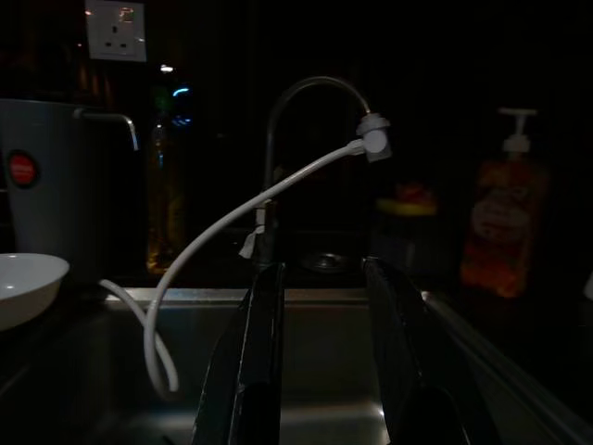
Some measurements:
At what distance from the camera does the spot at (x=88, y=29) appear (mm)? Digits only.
552
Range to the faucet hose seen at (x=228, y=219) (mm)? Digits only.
466
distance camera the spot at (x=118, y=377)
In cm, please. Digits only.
50.1
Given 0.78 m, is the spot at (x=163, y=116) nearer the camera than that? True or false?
True.
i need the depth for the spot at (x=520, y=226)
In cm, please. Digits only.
53.3
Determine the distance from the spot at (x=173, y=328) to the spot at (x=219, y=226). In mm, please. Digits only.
173
